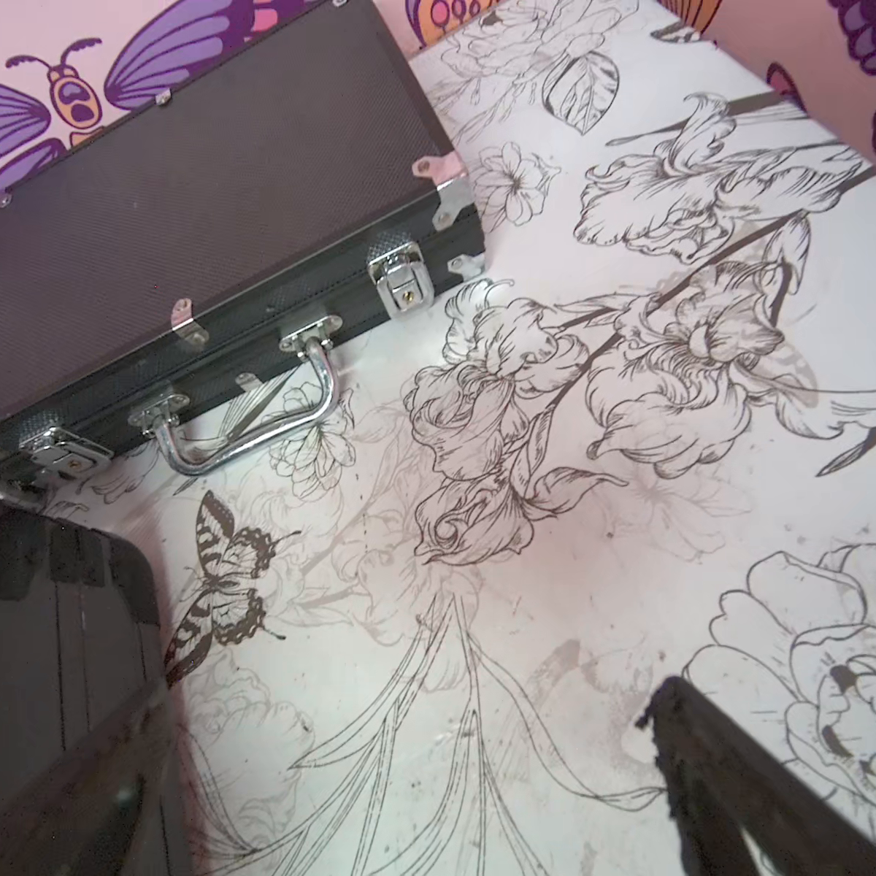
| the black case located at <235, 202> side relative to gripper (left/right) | Left. |
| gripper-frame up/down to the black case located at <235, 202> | 7cm up. |
